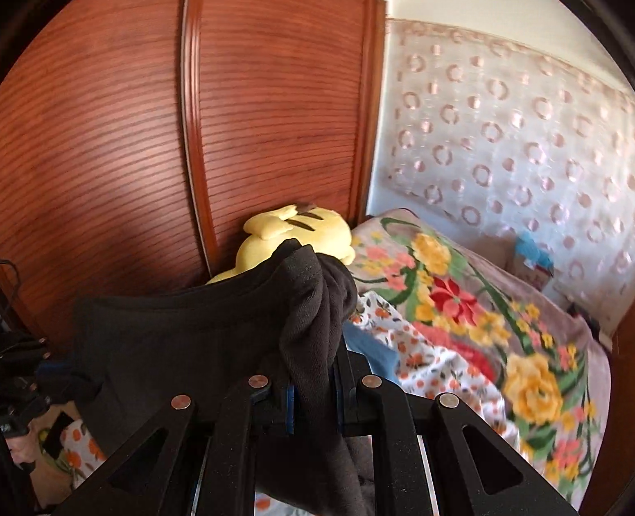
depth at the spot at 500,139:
46.8 inches
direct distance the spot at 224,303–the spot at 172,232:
25.4 inches
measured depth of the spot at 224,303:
6.1 inches
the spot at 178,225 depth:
26.5 inches
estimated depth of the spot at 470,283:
34.4 inches
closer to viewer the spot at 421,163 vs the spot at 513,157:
the spot at 513,157
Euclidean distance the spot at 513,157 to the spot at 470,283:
41.0 inches
